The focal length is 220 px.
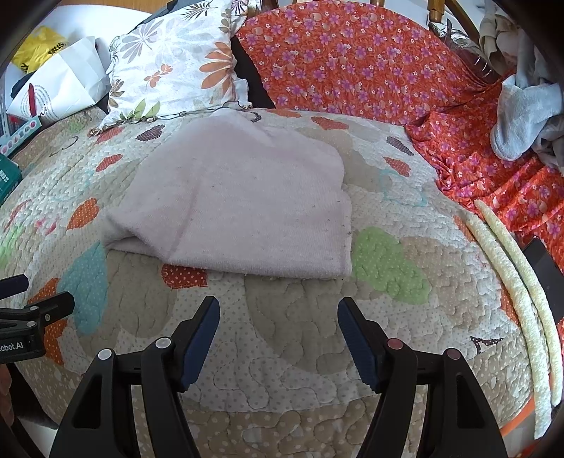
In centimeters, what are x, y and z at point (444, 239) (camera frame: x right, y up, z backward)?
(21.8, 0.4, -22.4)

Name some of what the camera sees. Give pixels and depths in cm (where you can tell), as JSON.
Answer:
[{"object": "white paper bag", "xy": [59, 88]}, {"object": "orange flowered sheet", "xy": [352, 59]}, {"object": "floral pillow", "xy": [176, 63]}, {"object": "heart-patterned quilt", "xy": [300, 334], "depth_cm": 13.4}, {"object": "pale pink cloth", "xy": [243, 204], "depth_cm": 17.0}]

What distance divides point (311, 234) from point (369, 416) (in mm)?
136

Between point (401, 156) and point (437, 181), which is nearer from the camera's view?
point (437, 181)

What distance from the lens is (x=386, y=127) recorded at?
19.47 inches

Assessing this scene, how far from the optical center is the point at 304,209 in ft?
0.572

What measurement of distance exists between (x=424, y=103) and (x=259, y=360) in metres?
0.721

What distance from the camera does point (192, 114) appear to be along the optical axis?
1.390 feet

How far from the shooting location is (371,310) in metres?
0.150

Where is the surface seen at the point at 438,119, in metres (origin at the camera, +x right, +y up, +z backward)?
(0.431, 0.332, -0.393)

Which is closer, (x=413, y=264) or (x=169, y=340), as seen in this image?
(x=169, y=340)

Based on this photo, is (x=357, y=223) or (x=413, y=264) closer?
(x=413, y=264)

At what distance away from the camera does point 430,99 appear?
40.6cm

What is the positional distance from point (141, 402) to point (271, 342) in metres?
0.099

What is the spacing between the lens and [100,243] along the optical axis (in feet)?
0.543

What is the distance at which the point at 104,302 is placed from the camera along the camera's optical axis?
0.415ft

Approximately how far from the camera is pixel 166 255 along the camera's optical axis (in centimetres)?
14.0

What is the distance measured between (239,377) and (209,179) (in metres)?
0.156
